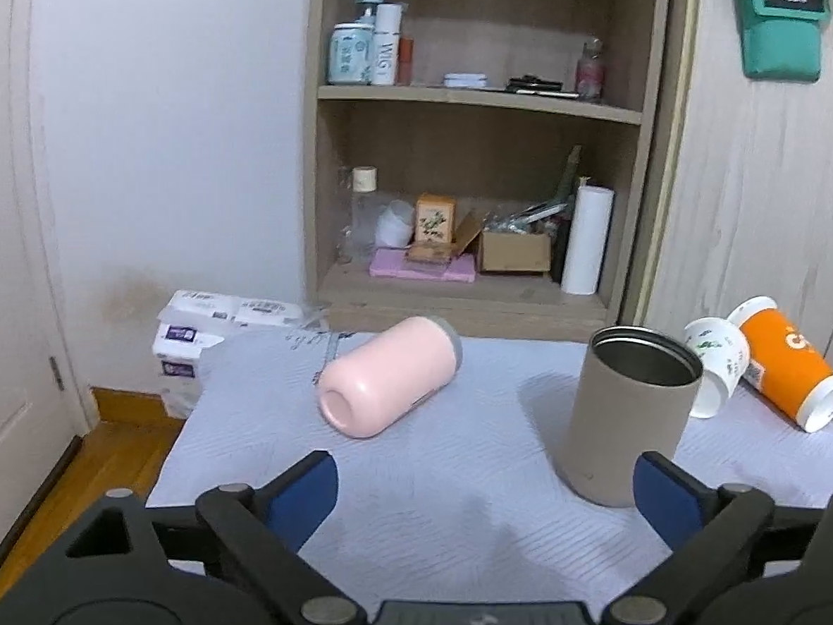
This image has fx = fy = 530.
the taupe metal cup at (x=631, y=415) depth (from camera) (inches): 11.7
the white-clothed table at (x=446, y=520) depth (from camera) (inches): 12.2
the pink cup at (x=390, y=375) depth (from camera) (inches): 14.4
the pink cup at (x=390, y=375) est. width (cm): 6.0
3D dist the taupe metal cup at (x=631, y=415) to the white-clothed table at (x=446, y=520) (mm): 129
